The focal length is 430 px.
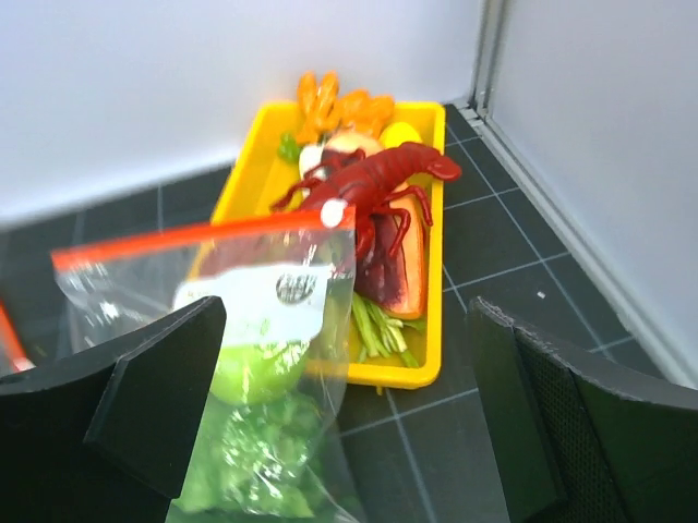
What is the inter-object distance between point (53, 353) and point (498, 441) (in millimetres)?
492

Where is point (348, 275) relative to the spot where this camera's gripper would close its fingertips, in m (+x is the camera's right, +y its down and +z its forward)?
(0.001, -0.008, 0.140)

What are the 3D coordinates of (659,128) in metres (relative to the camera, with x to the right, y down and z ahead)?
(0.279, -0.120, 0.382)

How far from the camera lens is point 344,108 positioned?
1.738 ft

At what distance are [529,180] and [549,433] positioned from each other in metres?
0.512

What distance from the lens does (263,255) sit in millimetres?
291

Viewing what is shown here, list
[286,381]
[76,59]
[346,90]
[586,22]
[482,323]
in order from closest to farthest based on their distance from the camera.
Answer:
1. [482,323]
2. [286,381]
3. [586,22]
4. [76,59]
5. [346,90]

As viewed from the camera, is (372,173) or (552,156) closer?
(372,173)

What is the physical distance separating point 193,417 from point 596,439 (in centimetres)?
10.2

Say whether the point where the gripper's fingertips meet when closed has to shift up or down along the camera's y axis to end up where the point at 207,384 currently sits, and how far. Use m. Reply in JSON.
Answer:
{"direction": "down", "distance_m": 0.021}

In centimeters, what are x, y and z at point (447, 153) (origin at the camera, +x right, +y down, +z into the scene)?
(13.2, -14.7, 58.2)

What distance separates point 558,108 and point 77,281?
0.529m

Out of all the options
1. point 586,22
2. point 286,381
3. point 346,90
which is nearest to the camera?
point 286,381

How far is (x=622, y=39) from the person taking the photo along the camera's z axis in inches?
15.56

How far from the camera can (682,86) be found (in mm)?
353

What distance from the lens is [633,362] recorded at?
38.9 centimetres

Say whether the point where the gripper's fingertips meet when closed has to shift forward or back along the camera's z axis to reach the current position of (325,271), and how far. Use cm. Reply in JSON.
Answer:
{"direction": "forward", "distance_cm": 13.5}

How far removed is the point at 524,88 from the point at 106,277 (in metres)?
0.535

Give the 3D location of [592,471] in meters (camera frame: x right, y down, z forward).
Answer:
(0.042, 0.037, 0.074)

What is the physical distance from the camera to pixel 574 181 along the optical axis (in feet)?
1.677

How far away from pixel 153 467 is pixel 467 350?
35.3cm

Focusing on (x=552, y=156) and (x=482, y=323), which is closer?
(x=482, y=323)

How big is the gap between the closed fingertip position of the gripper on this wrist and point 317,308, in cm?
13.6

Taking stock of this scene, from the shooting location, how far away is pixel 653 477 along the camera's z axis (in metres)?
0.060

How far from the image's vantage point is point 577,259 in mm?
463

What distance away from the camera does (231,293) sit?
0.287m

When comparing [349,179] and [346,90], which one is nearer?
[349,179]
